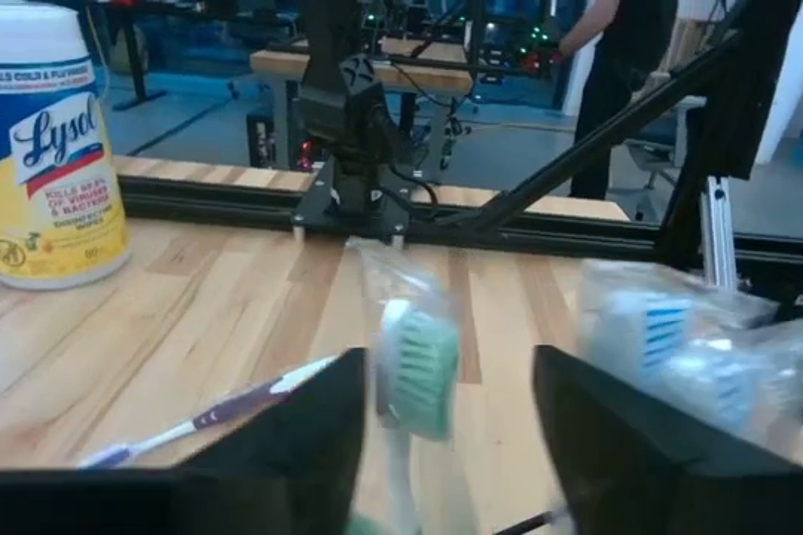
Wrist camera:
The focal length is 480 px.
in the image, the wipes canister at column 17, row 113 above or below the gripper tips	above
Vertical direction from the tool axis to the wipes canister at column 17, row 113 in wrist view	up
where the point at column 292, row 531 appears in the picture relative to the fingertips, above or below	below
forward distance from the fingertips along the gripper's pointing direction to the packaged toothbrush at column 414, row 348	1.0 centimeters
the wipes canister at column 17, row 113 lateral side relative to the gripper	left
